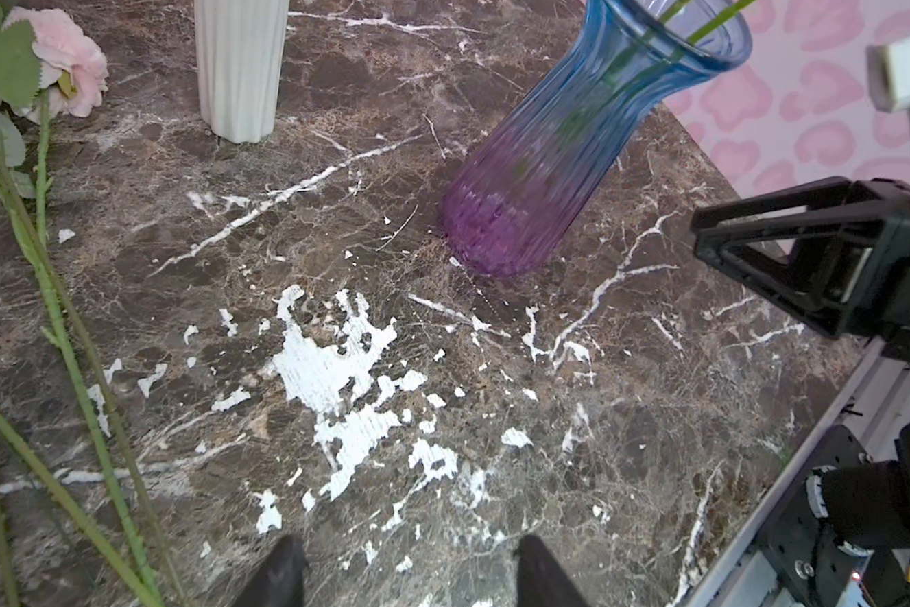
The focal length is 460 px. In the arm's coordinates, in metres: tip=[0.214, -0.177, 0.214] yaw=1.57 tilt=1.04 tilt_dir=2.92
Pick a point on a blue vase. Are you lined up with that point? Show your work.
Blue vase: at (522, 186)
Going straight down, the gripper lands at: (285, 577)
Offset right in the image ≈ 0.128 m
Offset up in the image ≈ 0.231 m
Image right, in the arm's axes = (cos(yaw), sin(yaw)) = (cos(1.57), sin(1.57)) = (0.001, 1.000)
Image up, in the arm's axes = (-sin(yaw), cos(yaw)) = (-1.000, 0.001)
Move = offset right × image right + offset up × image up = 0.128 × (0.001, 1.000) + 0.231 × (-1.000, 0.001) = (-0.231, 0.128) m
New position = tip + move = (0.214, -0.177) + (-0.231, 0.128) = (-0.017, -0.049) m
Distance to move = √((-0.231)² + 0.128²) = 0.264 m
Lined up (within 0.02 m)? 0.264 ≥ 0.02, so no
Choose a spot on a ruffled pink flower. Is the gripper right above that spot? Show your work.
Ruffled pink flower: at (70, 54)
Going straight down, the gripper lands at: (285, 577)
Offset right in the image ≈ -0.190 m
Offset up in the image ≈ 0.295 m
Image right, in the arm's axes = (cos(yaw), sin(yaw)) = (cos(1.57), sin(1.57)) = (0.001, 1.000)
Image up, in the arm's axes = (-sin(yaw), cos(yaw)) = (-1.000, 0.001)
Move = offset right × image right + offset up × image up = -0.190 × (0.001, 1.000) + 0.295 × (-1.000, 0.001) = (-0.295, -0.190) m
New position = tip + move = (0.214, -0.177) + (-0.295, -0.190) = (-0.081, -0.367) m
Distance to move = √((-0.295)² + (-0.190)²) = 0.351 m
Lined up (within 0.02 m)? 0.351 ≥ 0.02, so no
